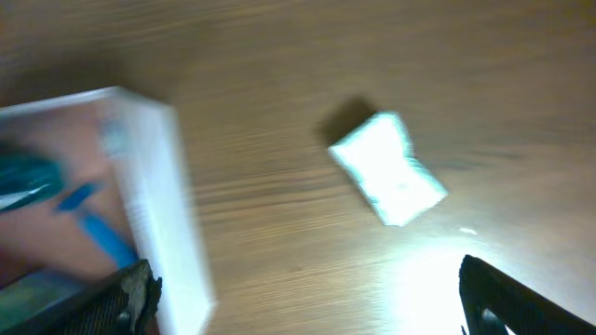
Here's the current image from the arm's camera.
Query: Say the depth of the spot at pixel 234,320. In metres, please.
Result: 0.288
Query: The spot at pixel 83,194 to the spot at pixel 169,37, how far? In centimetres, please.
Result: 16.3
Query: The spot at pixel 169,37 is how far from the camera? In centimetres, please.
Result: 27.2
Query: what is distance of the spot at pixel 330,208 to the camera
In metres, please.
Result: 0.284
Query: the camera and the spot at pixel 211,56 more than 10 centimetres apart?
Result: yes
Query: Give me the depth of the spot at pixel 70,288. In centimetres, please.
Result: 26.2
